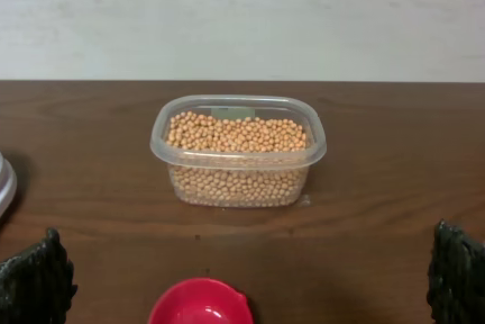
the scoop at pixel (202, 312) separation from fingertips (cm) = 16.8
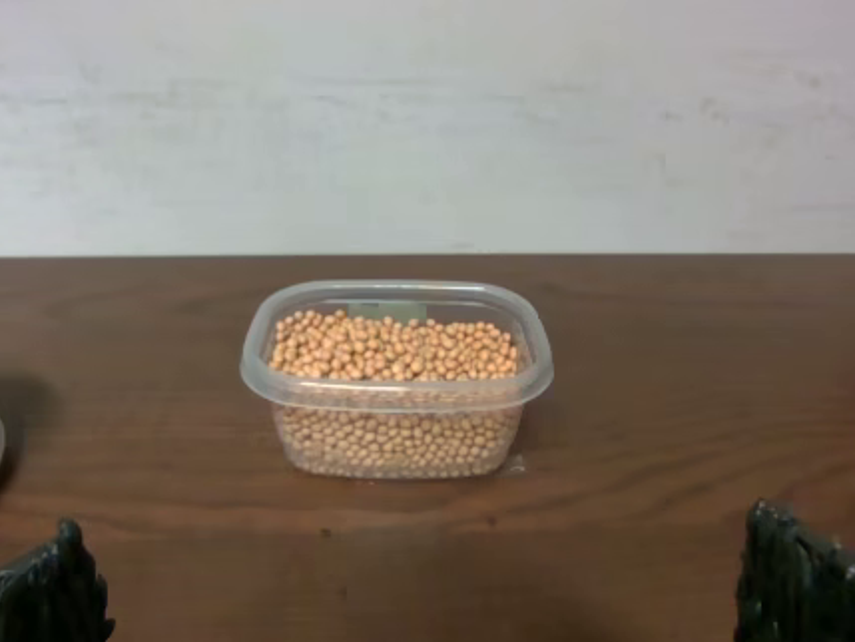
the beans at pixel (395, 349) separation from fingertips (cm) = 28.3
